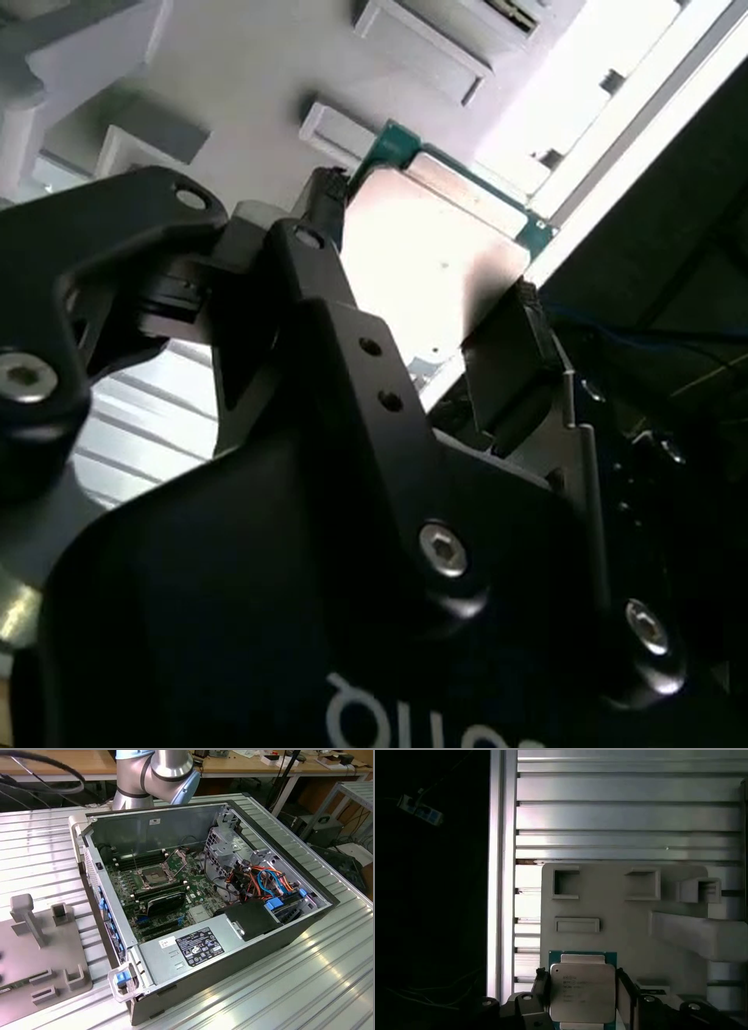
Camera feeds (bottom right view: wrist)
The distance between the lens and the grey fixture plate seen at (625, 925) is 11.8 in.
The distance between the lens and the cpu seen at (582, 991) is 5.8 in.
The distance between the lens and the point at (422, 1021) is 45.2 in.
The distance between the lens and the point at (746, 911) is 11.2 in.
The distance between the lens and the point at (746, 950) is 6.3 in.
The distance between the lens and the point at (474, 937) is 44.8 in.
